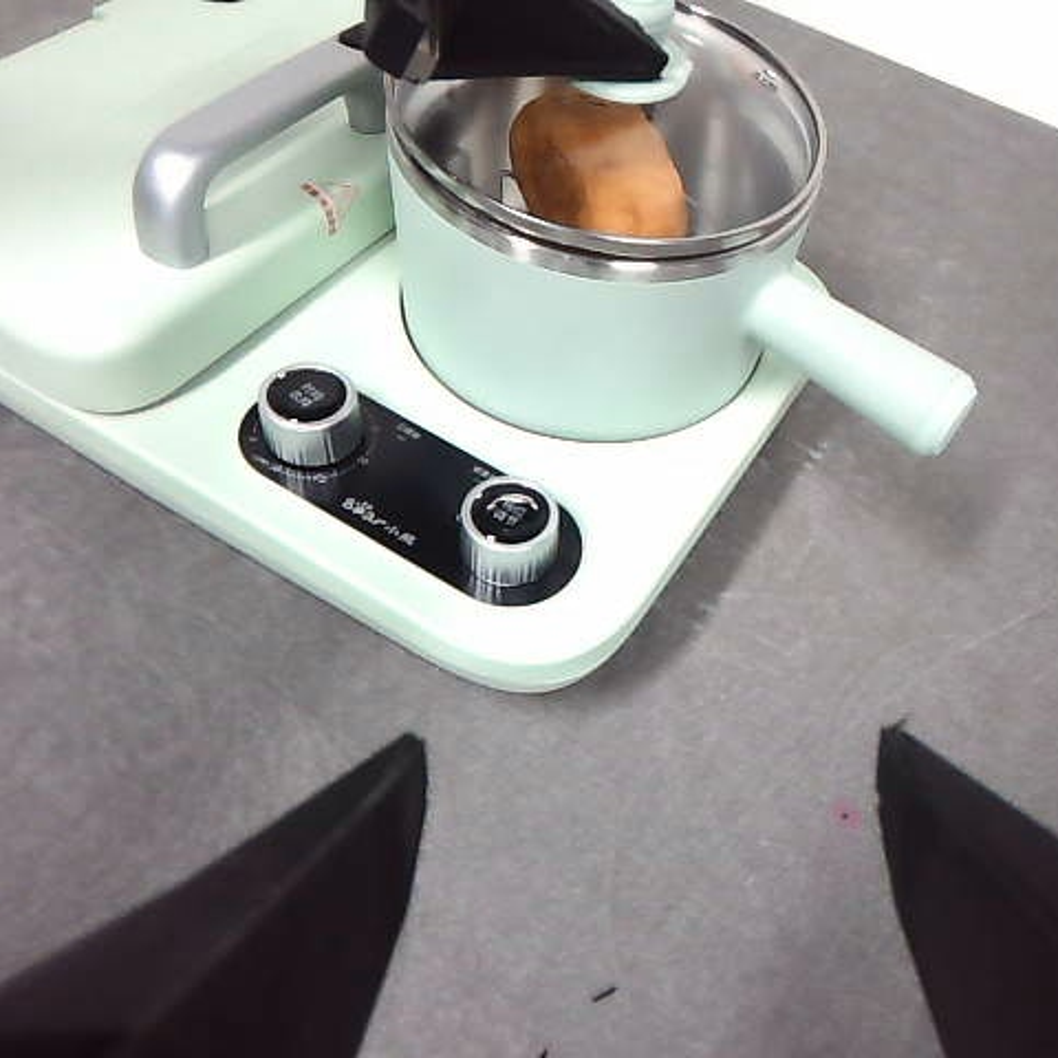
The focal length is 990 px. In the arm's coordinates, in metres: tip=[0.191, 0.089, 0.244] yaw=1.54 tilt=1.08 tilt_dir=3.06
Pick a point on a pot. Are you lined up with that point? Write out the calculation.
Pot: at (591, 307)
Spot straight below the gripper: below the picture
Error right in the picture ~ -0.012 m
Error up in the picture ~ 0.211 m
Picture right, in the arm's axes = (cos(yaw), sin(yaw)) = (cos(1.54), sin(1.54)) = (0.031, 1.000)
Picture up, in the arm's axes = (-sin(yaw), cos(yaw)) = (-1.000, 0.031)
Move = error right * picture right + error up * picture up = -0.012 * (0.031, 1.000) + 0.211 * (-1.000, 0.031) = (-0.211, -0.005) m
Target = tip + move = (0.191, 0.089) + (-0.211, -0.005) = (-0.020, 0.084) m
Length of the move = sqrt((-0.211)**2 + (-0.005)**2) = 0.211 m
Lined up (within 0.02 m)? 0.211 >= 0.02, so no
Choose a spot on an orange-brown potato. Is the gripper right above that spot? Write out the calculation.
Orange-brown potato: at (598, 166)
Spot straight below the gripper: below the picture
Error right in the picture ~ -0.013 m
Error up in the picture ~ 0.271 m
Picture right, in the arm's axes = (cos(yaw), sin(yaw)) = (cos(1.54), sin(1.54)) = (0.031, 1.000)
Picture up, in the arm's axes = (-sin(yaw), cos(yaw)) = (-1.000, 0.031)
Move = error right * picture right + error up * picture up = -0.013 * (0.031, 1.000) + 0.271 * (-1.000, 0.031) = (-0.271, -0.005) m
Target = tip + move = (0.191, 0.089) + (-0.271, -0.005) = (-0.080, 0.084) m
Length of the move = sqrt((-0.271)**2 + (-0.005)**2) = 0.271 m
Lined up (within 0.02 m)? 0.271 >= 0.02, so no
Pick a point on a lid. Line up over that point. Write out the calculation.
Lid: at (754, 133)
Spot straight below the gripper: below the picture
Error right in the picture ~ 0.046 m
Error up in the picture ~ 0.309 m
Picture right, in the arm's axes = (cos(yaw), sin(yaw)) = (cos(1.54), sin(1.54)) = (0.031, 1.000)
Picture up, in the arm's axes = (-sin(yaw), cos(yaw)) = (-1.000, 0.031)
Move = error right * picture right + error up * picture up = 0.046 * (0.031, 1.000) + 0.309 * (-1.000, 0.031) = (-0.308, 0.056) m
Target = tip + move = (0.191, 0.089) + (-0.308, 0.056) = (-0.117, 0.145) m
Length of the move = sqrt((-0.308)**2 + 0.056**2) = 0.313 m
Lined up before moving (within 0.02 m)? 0.313 >= 0.02, so no
